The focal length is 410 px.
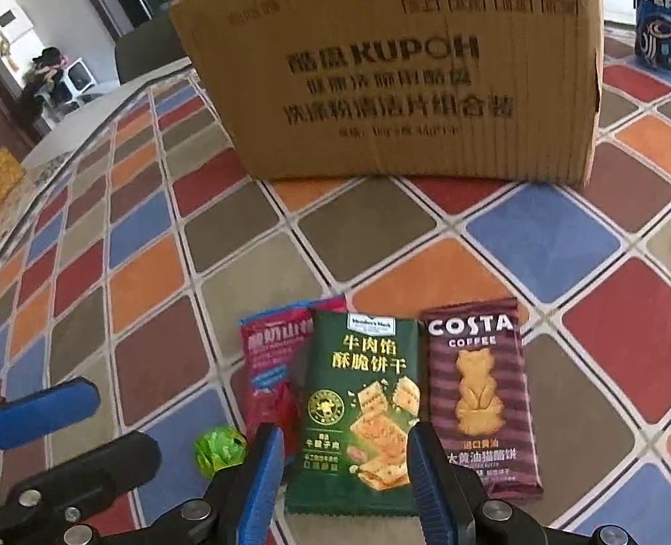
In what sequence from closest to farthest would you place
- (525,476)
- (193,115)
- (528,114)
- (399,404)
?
(525,476) → (399,404) → (528,114) → (193,115)

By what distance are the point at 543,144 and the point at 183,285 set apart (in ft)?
0.764

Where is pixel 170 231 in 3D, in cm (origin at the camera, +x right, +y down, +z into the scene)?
(-12.8, -3.4, 29.9)

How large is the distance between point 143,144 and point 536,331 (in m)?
0.479

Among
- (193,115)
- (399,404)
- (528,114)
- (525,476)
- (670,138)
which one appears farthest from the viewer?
(193,115)

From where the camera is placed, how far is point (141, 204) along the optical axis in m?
0.350

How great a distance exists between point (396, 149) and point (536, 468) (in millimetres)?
183

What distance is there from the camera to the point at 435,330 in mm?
169

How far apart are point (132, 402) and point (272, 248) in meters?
0.126

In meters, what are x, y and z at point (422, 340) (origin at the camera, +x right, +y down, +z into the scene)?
(0.037, 0.029, 0.168)

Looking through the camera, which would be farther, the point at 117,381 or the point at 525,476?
the point at 117,381

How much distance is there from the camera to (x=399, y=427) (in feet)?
0.465

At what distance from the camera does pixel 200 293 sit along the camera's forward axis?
0.800 ft

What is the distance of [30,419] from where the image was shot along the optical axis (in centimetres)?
12.1

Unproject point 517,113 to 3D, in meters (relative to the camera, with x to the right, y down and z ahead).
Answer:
(0.091, -0.084, 0.182)

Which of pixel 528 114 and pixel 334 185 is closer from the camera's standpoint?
pixel 528 114

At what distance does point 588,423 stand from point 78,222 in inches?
19.01

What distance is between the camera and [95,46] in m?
1.564

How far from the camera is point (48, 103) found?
5.435 ft

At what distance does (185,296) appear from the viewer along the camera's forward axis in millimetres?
247

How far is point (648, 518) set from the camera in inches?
3.84

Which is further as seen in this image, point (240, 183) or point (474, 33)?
point (240, 183)

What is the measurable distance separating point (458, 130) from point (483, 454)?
16.2 centimetres
